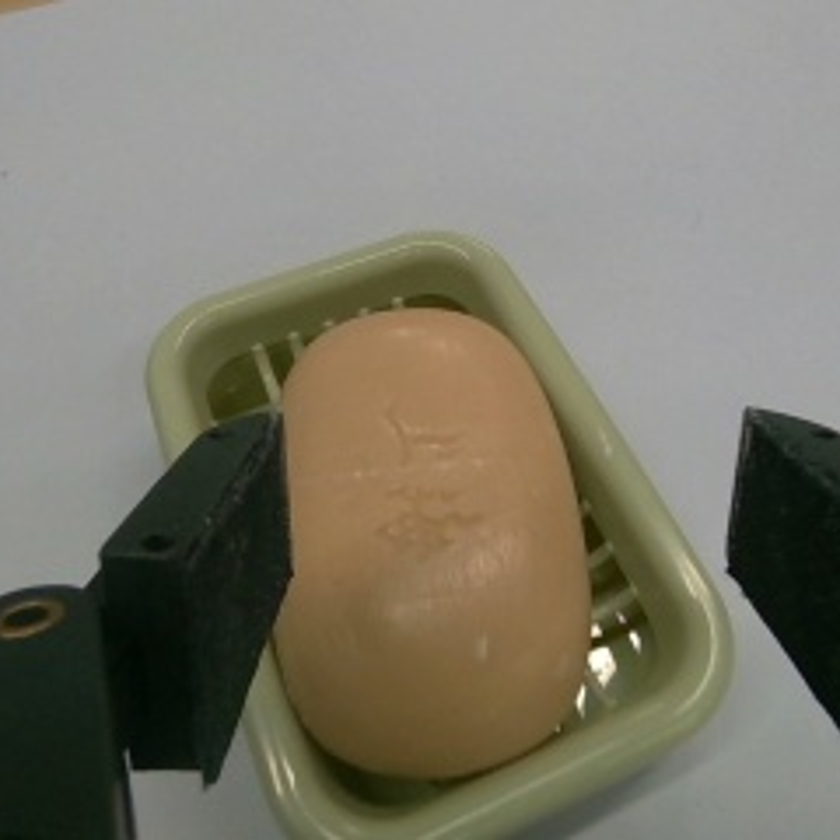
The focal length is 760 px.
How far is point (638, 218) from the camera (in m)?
0.223
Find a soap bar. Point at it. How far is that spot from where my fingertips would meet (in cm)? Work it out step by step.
Where the fingertips would meet: at (495, 470), depth ≈ 11.4 cm
Soap bar: at (432, 624), depth ≈ 12.1 cm
Forward = object depth - fingertip depth = 12.1 - 11.4 = 0.7 cm
Right of the fingertips ≈ -0.9 cm
Down from the fingertips ≈ 2.5 cm
Distance = √(forward² + right² + down²) = √(0.7² + (-0.9)² + 2.5²) = 2.7 cm
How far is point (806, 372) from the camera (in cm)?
19.6
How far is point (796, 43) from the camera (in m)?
0.266
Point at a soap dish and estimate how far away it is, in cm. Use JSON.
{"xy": [225, 348], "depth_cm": 17.0}
